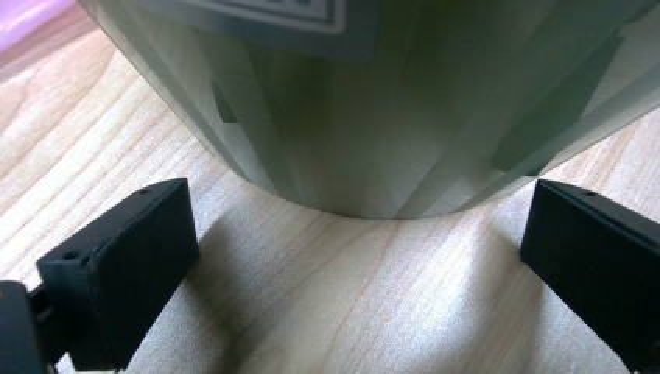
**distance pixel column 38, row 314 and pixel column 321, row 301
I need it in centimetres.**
5.8

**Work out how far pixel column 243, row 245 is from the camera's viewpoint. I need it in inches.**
3.8

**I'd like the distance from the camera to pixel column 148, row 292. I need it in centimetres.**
6.7

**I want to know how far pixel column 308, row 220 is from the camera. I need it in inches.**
3.9

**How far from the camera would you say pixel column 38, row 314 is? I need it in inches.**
2.1

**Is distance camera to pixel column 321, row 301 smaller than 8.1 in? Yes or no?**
yes

